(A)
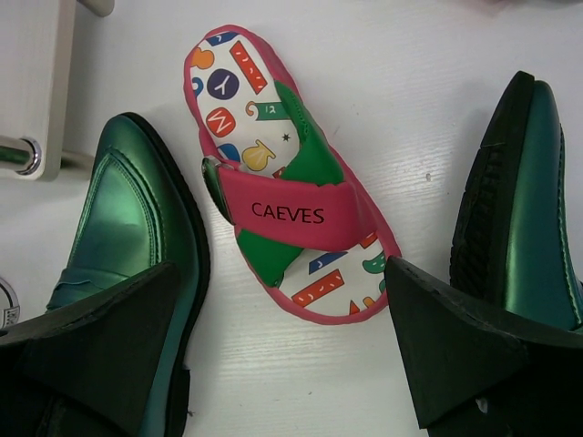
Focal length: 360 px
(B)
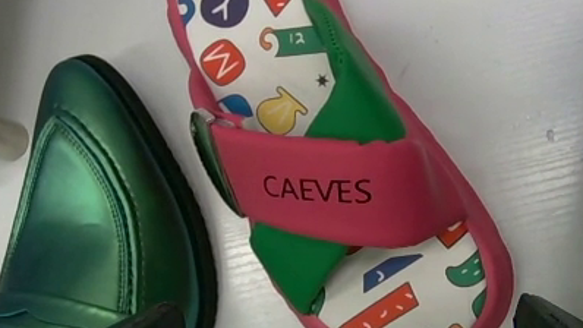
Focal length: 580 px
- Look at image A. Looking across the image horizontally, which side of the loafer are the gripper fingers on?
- Right
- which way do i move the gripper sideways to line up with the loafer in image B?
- Left
